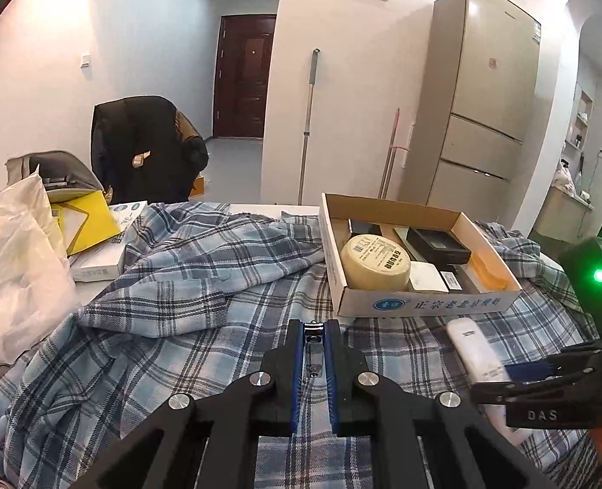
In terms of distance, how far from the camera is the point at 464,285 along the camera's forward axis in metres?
0.26

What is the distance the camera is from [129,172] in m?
1.10

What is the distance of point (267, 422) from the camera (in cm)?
6.3

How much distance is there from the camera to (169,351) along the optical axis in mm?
186

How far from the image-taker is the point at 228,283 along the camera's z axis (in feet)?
0.80

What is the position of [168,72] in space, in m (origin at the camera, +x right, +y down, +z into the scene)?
(-1.411, -1.836, 2.107)

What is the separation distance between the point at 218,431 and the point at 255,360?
0.15 metres

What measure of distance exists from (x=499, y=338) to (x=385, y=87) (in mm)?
1575

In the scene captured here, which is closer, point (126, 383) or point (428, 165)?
point (126, 383)

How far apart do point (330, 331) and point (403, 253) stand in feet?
0.56

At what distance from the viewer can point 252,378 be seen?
0.08 metres

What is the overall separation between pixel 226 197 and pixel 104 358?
2.05m

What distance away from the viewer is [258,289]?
0.855ft

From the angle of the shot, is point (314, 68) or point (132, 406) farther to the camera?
point (314, 68)

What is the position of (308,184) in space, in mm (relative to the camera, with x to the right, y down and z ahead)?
(46, -393, 1711)

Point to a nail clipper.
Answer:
(314, 349)

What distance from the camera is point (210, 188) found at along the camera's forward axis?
7.401 feet

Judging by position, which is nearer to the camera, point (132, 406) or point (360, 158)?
point (132, 406)
